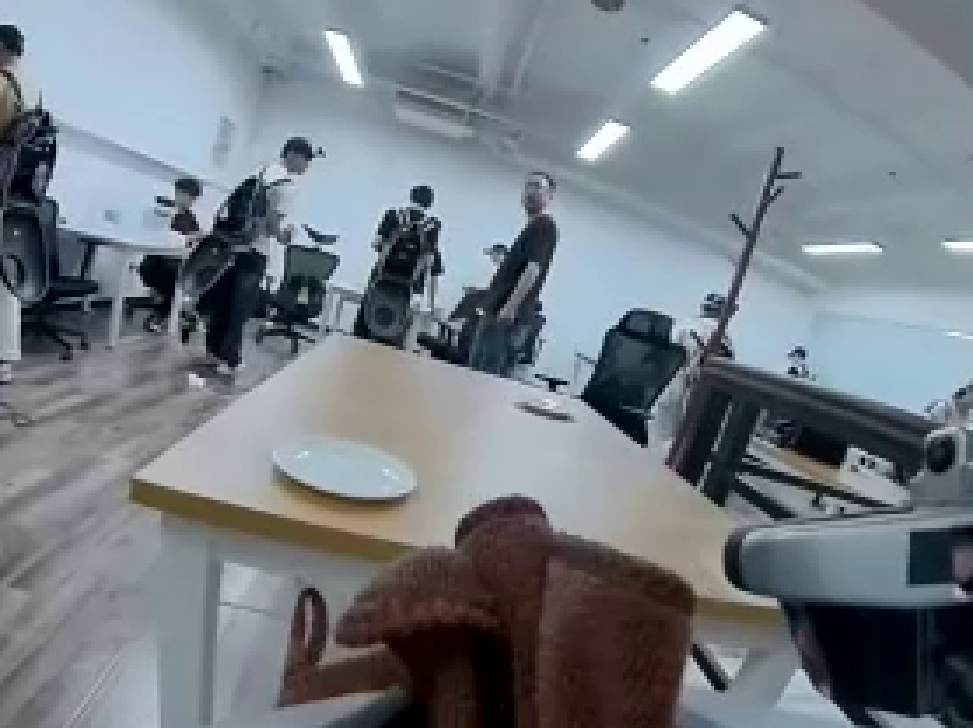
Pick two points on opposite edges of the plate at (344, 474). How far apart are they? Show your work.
Physical size ≈ 15.9 cm
Edge pixels: (271, 457), (416, 482)
Size in the image = √((416 - 271)² + (482 - 457)²) = 147 px
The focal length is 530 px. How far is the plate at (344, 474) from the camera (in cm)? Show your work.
Distance from the camera = focal length · physical size / size in the image = 530 · 15.9 / 147 = 57.3 cm
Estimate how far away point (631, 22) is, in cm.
360.9
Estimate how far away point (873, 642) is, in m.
0.176
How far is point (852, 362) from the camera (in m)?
5.158
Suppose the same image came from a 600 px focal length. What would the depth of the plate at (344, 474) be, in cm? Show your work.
Distance from the camera = focal length · physical size / size in the image = 600 · 15.9 / 147 = 64.9 cm
